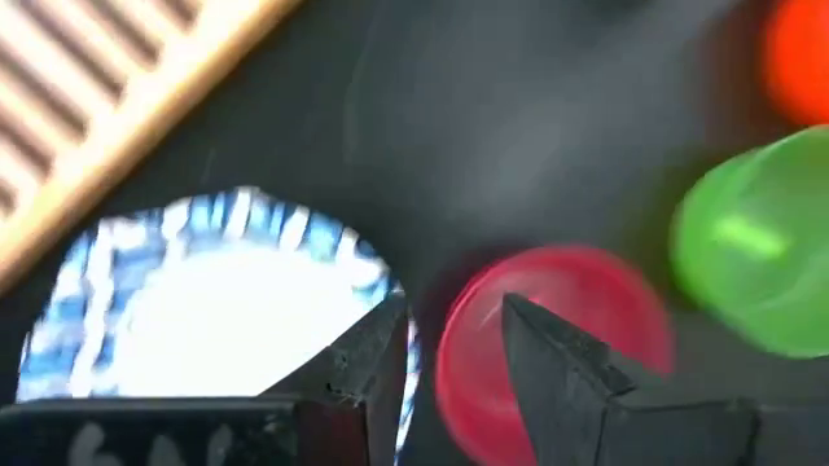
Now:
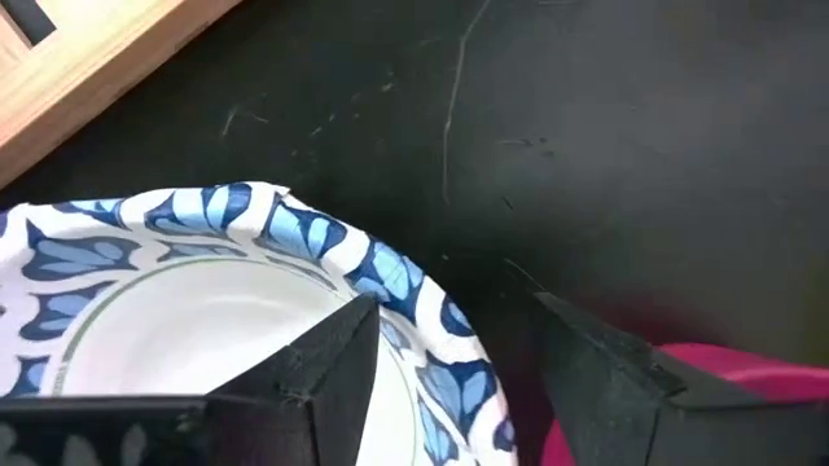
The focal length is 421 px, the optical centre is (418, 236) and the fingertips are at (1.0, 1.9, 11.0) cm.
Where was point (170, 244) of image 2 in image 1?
[188, 247]
